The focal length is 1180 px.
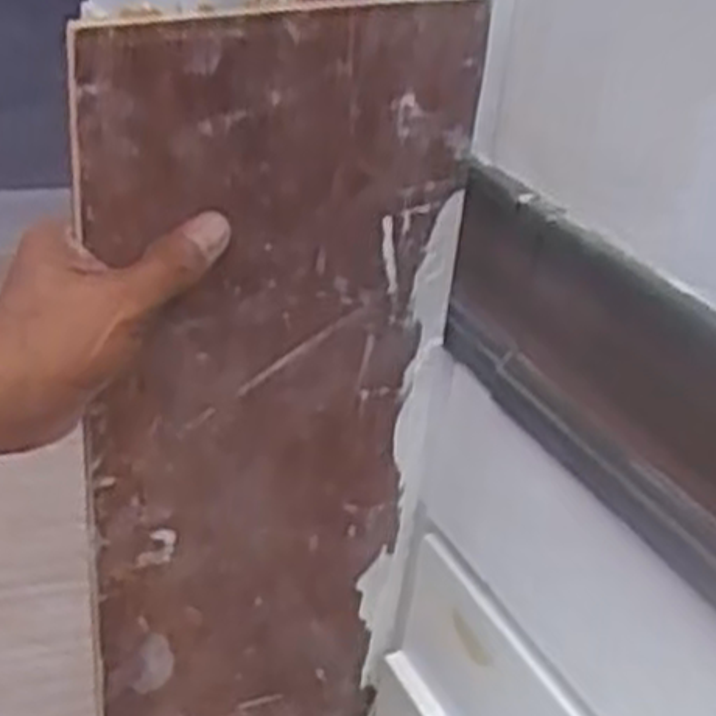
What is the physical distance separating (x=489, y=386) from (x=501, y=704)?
168mm

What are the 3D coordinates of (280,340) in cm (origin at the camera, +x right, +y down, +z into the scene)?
(-3.9, -0.8, 59.5)

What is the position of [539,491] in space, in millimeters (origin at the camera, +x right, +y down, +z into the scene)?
(87, 65, 582)

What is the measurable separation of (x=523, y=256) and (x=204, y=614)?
258 millimetres

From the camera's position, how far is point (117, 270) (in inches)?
20.32

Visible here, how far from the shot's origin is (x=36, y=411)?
0.499 meters

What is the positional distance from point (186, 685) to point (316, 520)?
12.7cm

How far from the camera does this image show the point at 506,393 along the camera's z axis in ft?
1.962

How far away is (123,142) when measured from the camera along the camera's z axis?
515 mm

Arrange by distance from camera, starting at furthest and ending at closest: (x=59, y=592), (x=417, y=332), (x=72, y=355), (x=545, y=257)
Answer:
(x=59, y=592) > (x=417, y=332) > (x=545, y=257) > (x=72, y=355)

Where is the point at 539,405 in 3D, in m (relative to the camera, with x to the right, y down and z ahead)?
(0.085, 0.024, 0.572)

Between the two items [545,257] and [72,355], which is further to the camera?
[545,257]

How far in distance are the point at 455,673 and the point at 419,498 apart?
104 mm

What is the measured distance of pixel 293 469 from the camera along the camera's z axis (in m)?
0.632

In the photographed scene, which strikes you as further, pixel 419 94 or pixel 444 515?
pixel 444 515

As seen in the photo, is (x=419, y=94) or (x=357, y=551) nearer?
(x=419, y=94)

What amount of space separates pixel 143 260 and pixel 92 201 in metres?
0.033

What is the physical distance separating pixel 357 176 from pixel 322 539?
208mm

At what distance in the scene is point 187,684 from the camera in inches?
26.32

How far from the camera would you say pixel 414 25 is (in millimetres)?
564

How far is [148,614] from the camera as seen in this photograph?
62.9 cm

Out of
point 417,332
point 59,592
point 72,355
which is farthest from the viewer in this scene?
point 59,592

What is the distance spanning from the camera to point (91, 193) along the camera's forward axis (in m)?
0.512
